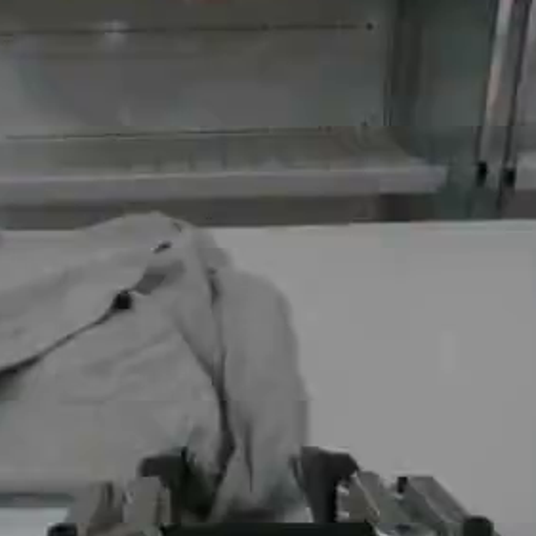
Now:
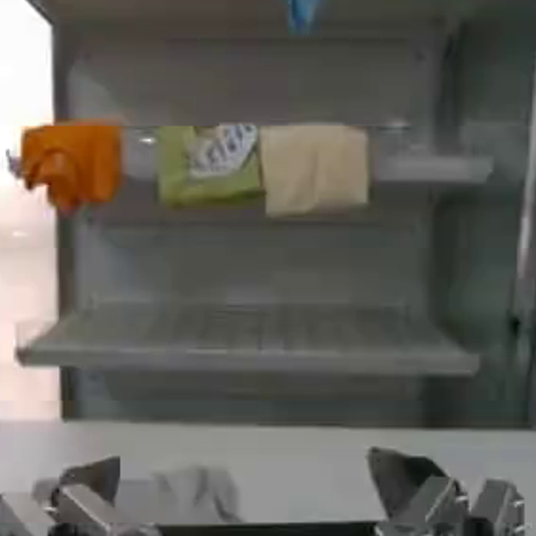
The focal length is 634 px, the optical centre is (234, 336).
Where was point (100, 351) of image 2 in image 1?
[7, 182]
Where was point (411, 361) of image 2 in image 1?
[367, 177]
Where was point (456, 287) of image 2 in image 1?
[419, 93]
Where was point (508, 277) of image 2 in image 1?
[482, 64]
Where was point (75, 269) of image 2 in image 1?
out of view
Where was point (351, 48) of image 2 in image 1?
out of view
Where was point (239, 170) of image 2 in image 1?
out of view
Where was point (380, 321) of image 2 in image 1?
[332, 140]
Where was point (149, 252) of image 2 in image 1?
[60, 69]
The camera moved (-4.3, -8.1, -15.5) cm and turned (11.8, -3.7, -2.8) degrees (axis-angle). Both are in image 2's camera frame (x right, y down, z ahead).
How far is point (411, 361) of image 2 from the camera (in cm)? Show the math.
In image 1: (367, 177)
Lens distortion: small
Without the rotation = (367, 177) rotated by (-11.8, 3.7, 2.8) degrees = (410, 317)
Parallax in y = 317 - 361 = -44 px
Pixels from centre = 317 - 336 = -19 px
Depth = (focal length × move down - pixels from centre × move ahead) / parallax = (634 × (-8.1) - (-19) × (-15.5)) / (-44) = (-5135.4 - 294.5) / (-44) = -5429.9 / (-44) = 123.4 cm
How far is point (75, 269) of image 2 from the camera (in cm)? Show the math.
In image 1: out of view, so can't triangulate
Depth by eye ≈ 159.6 cm
